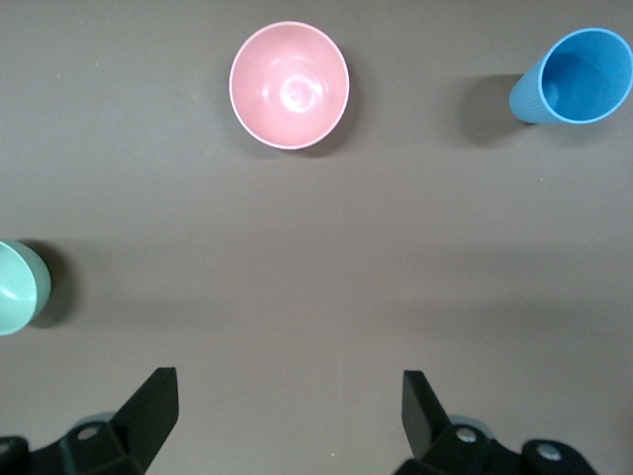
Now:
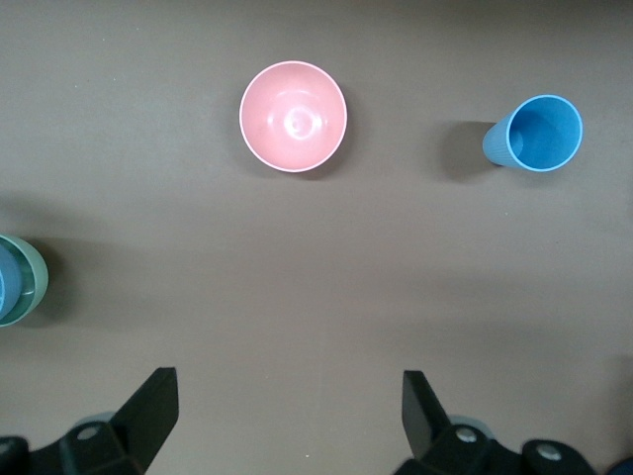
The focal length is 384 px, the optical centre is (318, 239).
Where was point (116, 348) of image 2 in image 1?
[125, 350]
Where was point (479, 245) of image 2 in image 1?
[510, 218]
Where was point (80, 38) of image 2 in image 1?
[57, 21]
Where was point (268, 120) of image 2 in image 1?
[263, 93]
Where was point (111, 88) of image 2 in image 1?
[94, 74]
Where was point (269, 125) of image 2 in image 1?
[264, 99]
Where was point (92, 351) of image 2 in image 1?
[102, 354]
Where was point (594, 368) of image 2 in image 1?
out of view
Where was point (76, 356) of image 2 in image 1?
[87, 360]
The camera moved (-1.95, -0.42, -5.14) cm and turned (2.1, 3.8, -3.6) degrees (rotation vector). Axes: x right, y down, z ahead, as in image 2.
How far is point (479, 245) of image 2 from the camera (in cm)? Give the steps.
In image 1: (510, 218)
Lens distortion: small
Corrected for the turn = (510, 218) rotated by (-2.1, -3.8, 3.6) degrees = (479, 243)
Parallax in y = 243 - 245 = -2 px, too small to triangulate
Depth by eye ≈ 54.4 cm
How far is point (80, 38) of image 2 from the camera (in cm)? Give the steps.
In image 1: (57, 21)
Lens distortion: small
Corrected for the turn = (57, 21) rotated by (-2.1, -3.8, 3.6) degrees = (39, 12)
Parallax in x = 39 - 80 = -41 px
Pixels from centre = 39 - 318 = -279 px
Depth = (focal length × move right - pixels from centre × move ahead) / parallax = (384 × (-1.95) - (-279) × (-5.14)) / (-41) = (-748.8 - 1434.06) / (-41) = -2182.86 / (-41) = 53.2 cm
